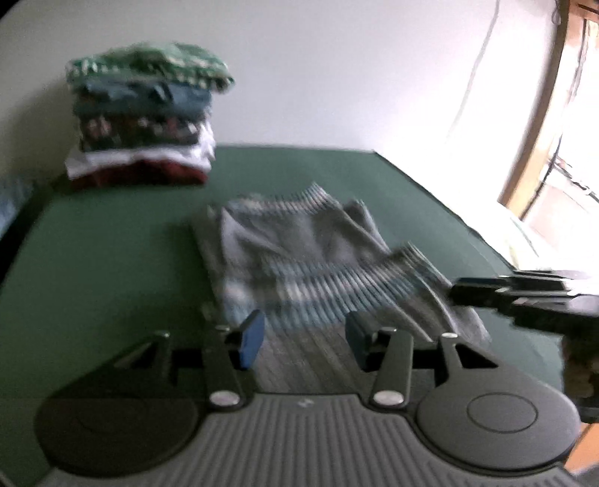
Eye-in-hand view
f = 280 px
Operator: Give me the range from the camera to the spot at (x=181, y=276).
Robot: Approximately 0.264 metres.
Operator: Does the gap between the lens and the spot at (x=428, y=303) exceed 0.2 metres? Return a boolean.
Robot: True
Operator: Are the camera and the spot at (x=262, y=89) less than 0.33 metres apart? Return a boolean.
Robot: False
